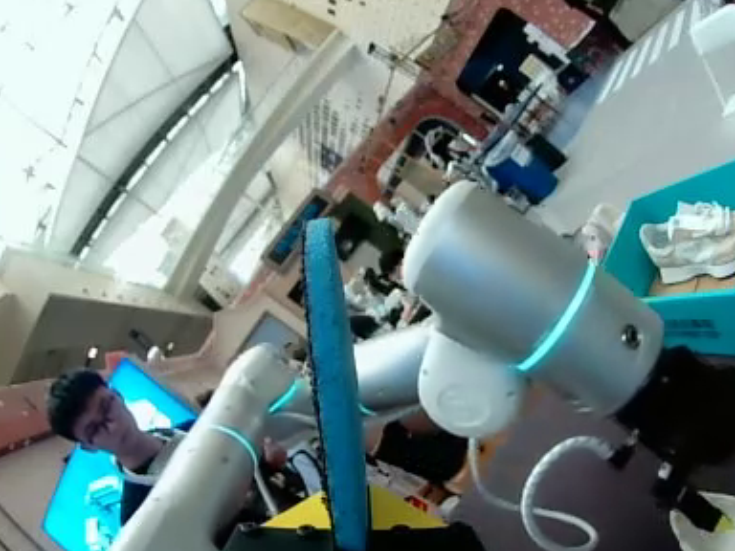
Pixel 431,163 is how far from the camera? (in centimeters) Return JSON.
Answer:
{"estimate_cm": 608.3}
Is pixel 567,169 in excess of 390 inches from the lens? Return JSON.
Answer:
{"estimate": false}
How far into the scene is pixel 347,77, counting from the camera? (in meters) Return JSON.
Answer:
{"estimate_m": 6.806}
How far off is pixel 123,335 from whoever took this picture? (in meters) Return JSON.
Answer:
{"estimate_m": 5.937}
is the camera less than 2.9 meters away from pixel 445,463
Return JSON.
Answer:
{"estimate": true}
